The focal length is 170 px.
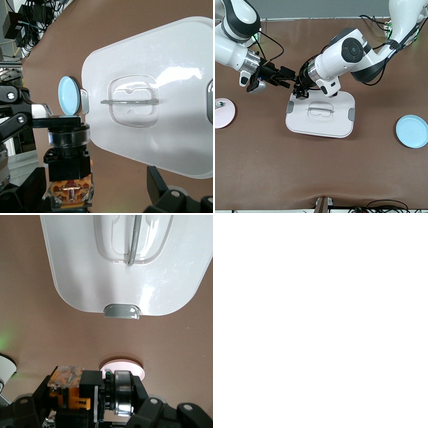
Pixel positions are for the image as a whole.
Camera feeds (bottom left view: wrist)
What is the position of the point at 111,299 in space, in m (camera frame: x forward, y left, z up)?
(0.295, -0.009, 0.038)

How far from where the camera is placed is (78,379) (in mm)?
135

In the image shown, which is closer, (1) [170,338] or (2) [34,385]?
(1) [170,338]

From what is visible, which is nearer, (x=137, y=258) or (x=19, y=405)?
(x=19, y=405)

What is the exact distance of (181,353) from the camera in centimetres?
61.7

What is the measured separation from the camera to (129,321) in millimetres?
527

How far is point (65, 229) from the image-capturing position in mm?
226

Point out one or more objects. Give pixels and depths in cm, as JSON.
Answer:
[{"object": "orange switch", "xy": [76, 398], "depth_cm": 12.4}]

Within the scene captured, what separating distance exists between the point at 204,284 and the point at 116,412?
42.1cm

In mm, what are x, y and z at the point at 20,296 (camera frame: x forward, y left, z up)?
(486, 246, 70)

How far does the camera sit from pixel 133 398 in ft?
0.435

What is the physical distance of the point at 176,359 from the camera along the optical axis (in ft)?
2.109

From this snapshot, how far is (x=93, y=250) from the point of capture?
24.3 centimetres

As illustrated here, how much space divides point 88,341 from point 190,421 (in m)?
0.518

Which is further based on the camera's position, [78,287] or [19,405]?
[78,287]

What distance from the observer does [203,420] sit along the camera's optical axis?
0.305 ft

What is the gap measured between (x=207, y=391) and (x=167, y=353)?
0.367 meters

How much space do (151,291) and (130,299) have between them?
3.7 cm
